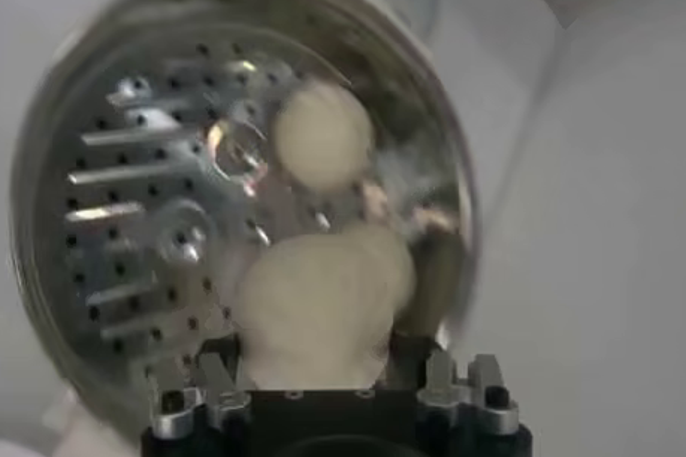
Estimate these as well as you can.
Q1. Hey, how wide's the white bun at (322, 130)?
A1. 3.0 in.

